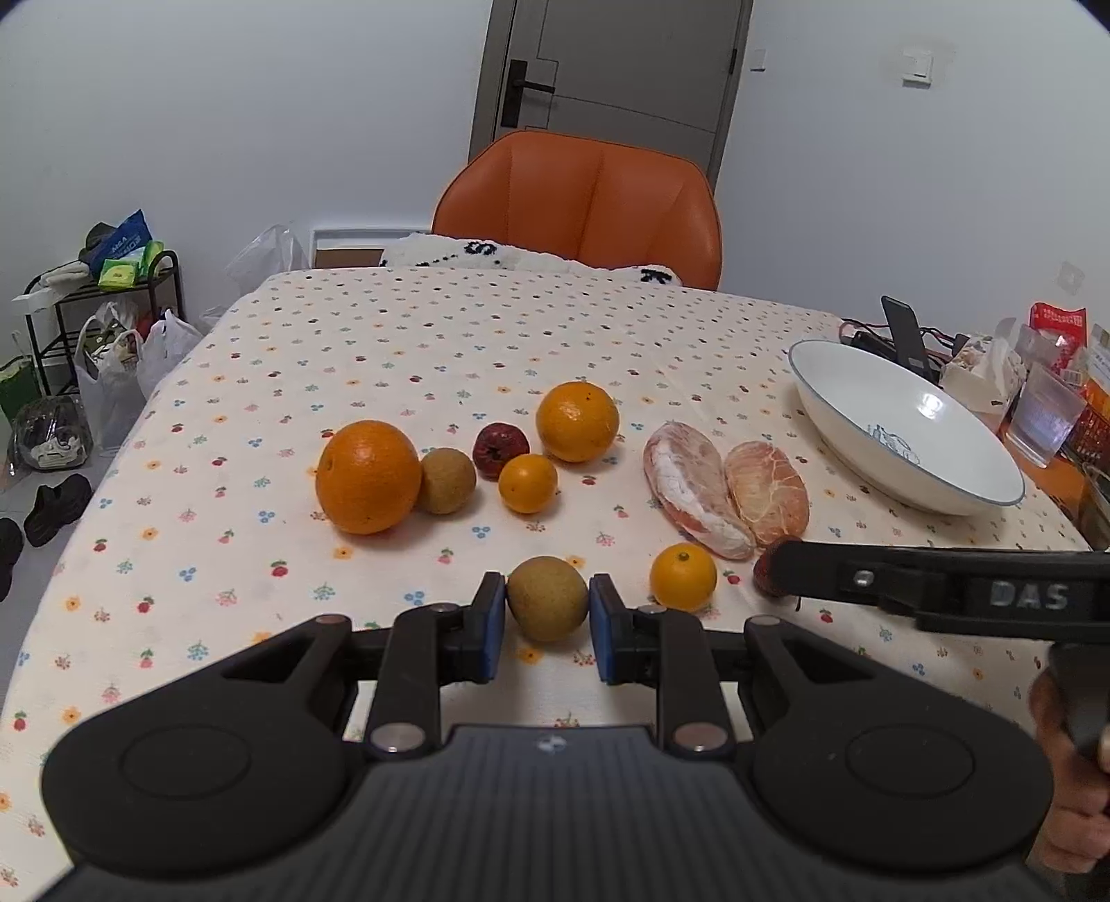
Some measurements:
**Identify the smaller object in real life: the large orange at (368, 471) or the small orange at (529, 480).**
small orange

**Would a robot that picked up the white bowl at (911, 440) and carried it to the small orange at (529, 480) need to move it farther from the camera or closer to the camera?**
closer

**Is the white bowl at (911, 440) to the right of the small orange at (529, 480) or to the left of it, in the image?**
right

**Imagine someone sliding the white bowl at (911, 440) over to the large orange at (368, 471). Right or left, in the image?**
left

